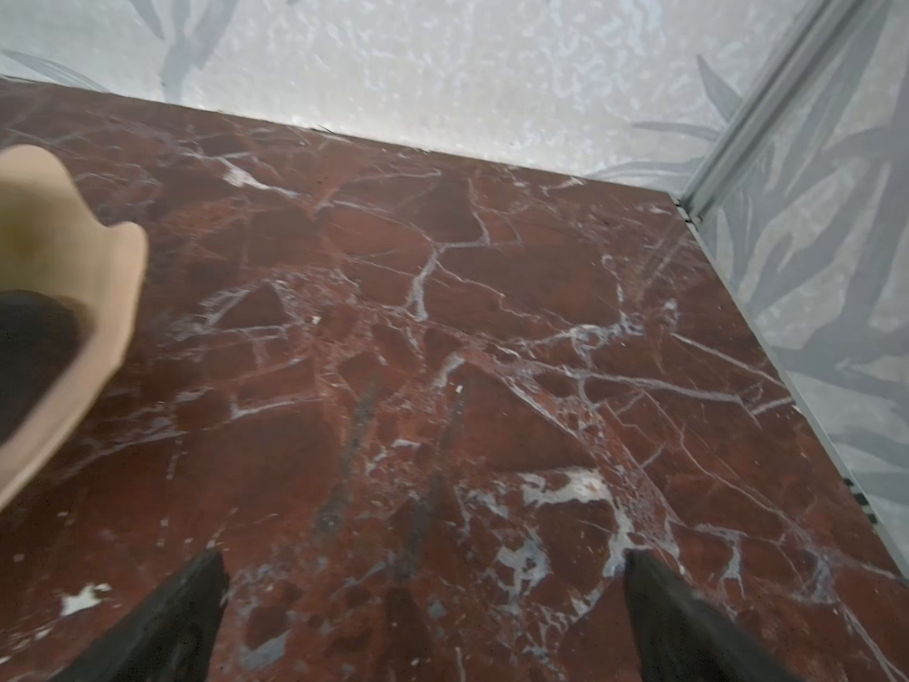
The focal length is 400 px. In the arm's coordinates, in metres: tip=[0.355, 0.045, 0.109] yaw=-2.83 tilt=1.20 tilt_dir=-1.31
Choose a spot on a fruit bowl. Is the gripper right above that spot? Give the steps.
Fruit bowl: pixel (53, 253)
Where the gripper would land: (382, 638)
Offset right in the image ≈ -0.189 m
Offset up in the image ≈ 0.156 m
Image right, in the arm's axes = (cos(yaw), sin(yaw)) = (cos(-2.83), sin(-2.83)) = (-0.952, -0.307)
Image up, in the arm's axes = (-sin(yaw), cos(yaw)) = (0.307, -0.952)
Move = offset right · image right + offset up · image up = -0.189 · (-0.952, -0.307) + 0.156 · (0.307, -0.952) = (0.228, -0.090) m
Target = tip + move = (0.355, 0.045) + (0.228, -0.090) = (0.583, -0.045) m
Length of the move = √(0.228² + (-0.090)²) = 0.245 m
Lined up (within 0.02 m)? 0.245 ≥ 0.02, so no
